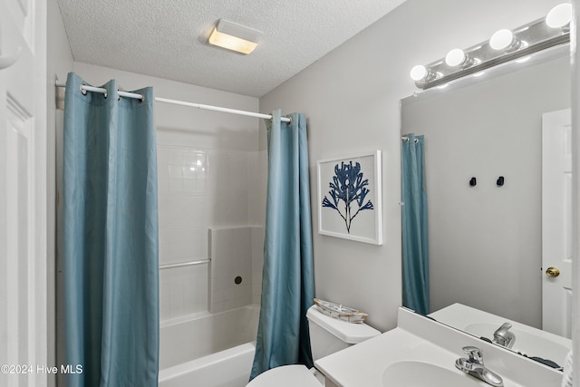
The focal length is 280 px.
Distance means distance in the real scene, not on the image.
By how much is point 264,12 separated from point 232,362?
202cm

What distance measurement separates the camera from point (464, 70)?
110 cm

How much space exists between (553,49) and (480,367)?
3.50 feet

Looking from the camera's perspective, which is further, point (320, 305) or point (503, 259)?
point (320, 305)

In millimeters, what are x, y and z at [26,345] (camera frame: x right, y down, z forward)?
(-492, 284, 522)

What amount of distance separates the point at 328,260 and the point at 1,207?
1627 mm

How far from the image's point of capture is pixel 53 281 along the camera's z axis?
4.29ft

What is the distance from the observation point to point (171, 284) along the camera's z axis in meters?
2.27

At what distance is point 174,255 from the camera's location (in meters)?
2.28

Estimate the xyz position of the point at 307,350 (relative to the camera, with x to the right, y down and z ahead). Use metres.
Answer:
(0.12, 1.07, 1.91)

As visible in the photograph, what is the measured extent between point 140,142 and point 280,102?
119 centimetres

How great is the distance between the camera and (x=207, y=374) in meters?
1.65

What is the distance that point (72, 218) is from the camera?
1313 mm

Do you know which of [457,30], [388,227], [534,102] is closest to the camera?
[534,102]

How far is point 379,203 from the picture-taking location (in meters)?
1.45

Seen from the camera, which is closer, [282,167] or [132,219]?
[132,219]

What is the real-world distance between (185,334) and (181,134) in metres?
1.64

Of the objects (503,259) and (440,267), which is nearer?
(503,259)

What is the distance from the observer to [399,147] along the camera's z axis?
1373 millimetres

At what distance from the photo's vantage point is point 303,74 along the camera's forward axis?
6.75ft

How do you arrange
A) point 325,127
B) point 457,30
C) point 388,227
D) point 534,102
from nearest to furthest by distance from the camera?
point 534,102 → point 457,30 → point 388,227 → point 325,127

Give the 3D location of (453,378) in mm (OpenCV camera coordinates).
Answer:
(581, 656, 993)

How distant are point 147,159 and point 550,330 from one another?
187cm
